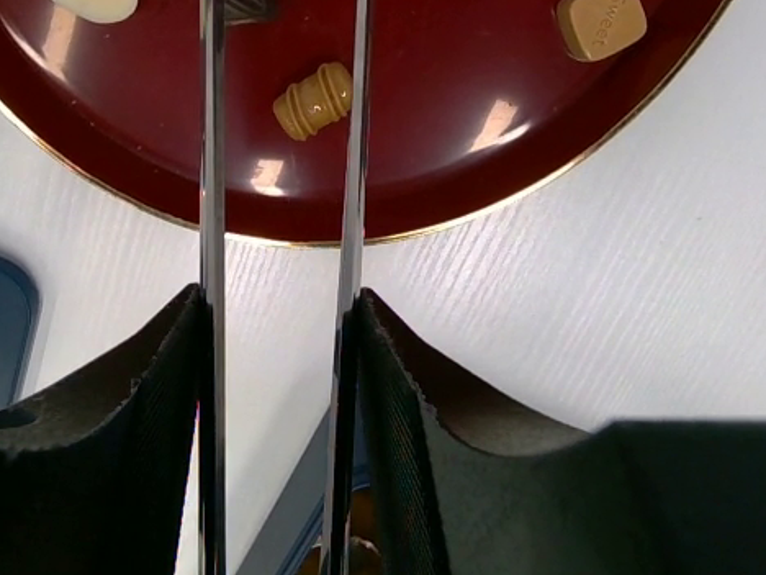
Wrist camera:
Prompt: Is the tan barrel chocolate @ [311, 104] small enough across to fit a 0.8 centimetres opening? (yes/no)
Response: no

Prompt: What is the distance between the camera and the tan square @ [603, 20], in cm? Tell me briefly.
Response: The tan square @ [603, 20] appears at a camera distance of 22.3 centimetres.

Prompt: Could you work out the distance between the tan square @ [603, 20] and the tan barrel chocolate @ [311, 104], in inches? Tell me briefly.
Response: The estimated distance from the tan barrel chocolate @ [311, 104] to the tan square @ [603, 20] is 4.2 inches.

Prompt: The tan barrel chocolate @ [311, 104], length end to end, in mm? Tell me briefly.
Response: Measured end to end, the tan barrel chocolate @ [311, 104] is approximately 30 millimetres.

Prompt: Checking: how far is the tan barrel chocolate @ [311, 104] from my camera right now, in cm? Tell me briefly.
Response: Looking through the camera, the tan barrel chocolate @ [311, 104] is about 23.4 centimetres away.

